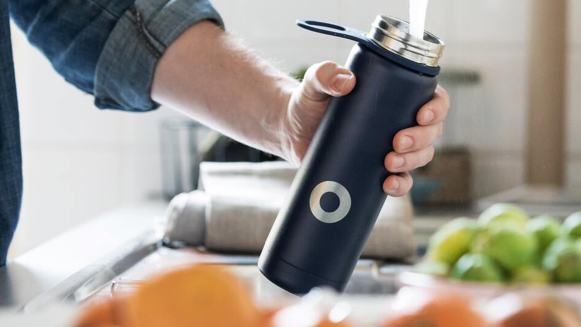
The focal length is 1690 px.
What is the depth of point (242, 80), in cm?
159.2
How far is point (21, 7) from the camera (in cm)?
177.7
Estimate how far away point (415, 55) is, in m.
1.250
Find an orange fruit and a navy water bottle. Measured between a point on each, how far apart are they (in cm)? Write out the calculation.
Orange fruit: pixel (191, 319), depth ≈ 87.0 cm
Navy water bottle: pixel (349, 156), depth ≈ 125.3 cm
Difference across the image ≈ 10.4 cm
Depth difference = 125.3 - 87.0 = 38.3 cm
Straight-line distance = sqrt(difference across the image^2 + depth difference^2) = sqrt(10.4^2 + 38.3^2) = 39.7 cm
